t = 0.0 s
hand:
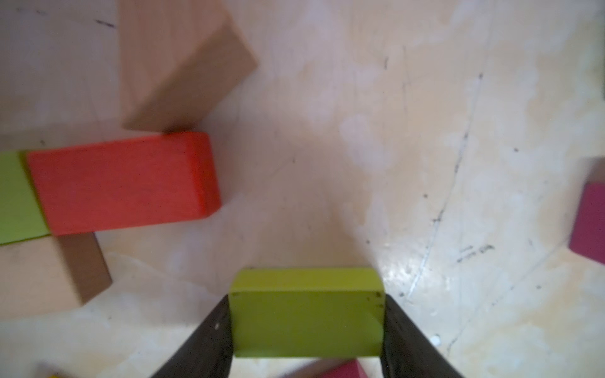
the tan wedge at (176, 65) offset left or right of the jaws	left: 1.3 inches
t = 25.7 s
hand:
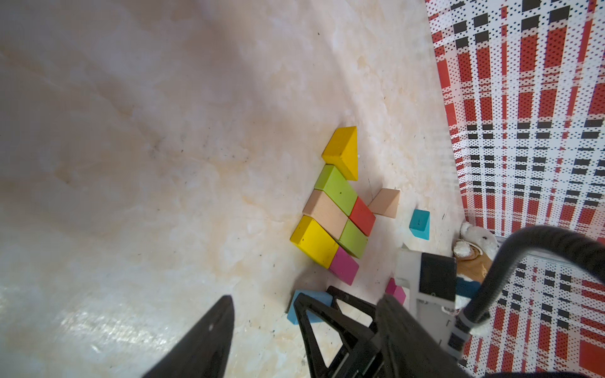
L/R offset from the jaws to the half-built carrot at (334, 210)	right: 1.3 inches
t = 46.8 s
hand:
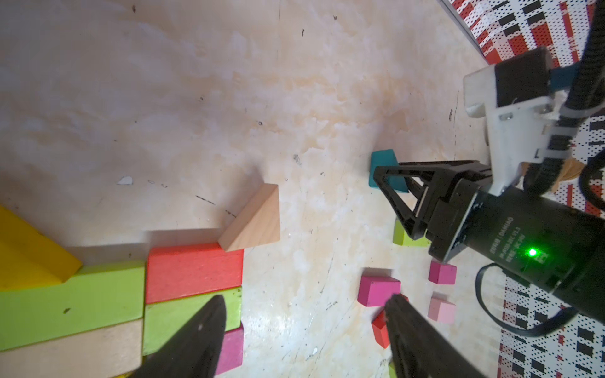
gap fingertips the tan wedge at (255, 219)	2.9 inches
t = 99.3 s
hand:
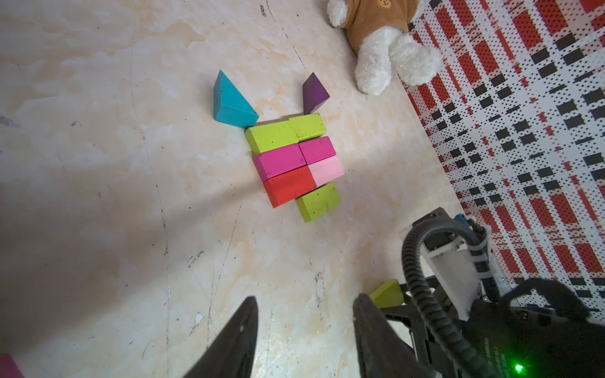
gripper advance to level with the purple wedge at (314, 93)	10.4 inches
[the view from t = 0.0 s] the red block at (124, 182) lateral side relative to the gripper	left
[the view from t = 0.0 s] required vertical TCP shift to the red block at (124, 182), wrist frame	up: 2.2 inches
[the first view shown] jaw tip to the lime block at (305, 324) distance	0.5 inches
